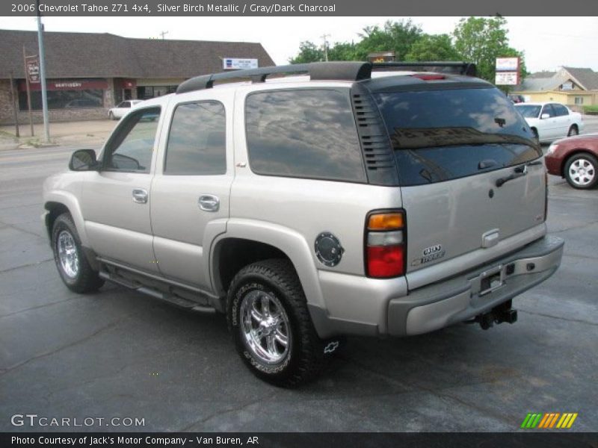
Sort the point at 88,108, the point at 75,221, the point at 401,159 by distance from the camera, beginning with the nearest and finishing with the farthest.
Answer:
the point at 401,159 → the point at 75,221 → the point at 88,108

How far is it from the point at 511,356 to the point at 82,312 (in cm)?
366

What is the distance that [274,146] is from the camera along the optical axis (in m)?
3.89

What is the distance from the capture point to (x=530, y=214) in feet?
13.9

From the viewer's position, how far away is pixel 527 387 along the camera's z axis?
3838 millimetres

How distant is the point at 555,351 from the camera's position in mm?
4344

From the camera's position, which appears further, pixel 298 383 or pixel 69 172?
pixel 69 172

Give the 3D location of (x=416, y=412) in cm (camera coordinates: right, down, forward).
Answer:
(68, 110, 360)

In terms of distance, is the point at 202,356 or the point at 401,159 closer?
the point at 401,159

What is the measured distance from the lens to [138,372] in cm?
426

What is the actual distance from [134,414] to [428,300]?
6.14ft

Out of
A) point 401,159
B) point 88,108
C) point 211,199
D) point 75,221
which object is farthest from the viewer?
point 88,108

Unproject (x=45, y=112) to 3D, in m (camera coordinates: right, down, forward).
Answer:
(-11.92, -5.25, 29.09)

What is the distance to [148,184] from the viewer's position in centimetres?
473

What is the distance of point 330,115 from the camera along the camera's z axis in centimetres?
361

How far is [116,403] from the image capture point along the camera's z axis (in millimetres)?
3840

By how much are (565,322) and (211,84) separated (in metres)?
3.31

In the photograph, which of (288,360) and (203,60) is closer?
(288,360)

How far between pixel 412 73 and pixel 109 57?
155ft

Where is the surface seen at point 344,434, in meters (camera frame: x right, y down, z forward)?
(0.25, 1.15, 3.39)

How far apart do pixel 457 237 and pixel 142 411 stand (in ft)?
7.06

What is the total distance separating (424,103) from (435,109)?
9 cm

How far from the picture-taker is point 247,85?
417cm
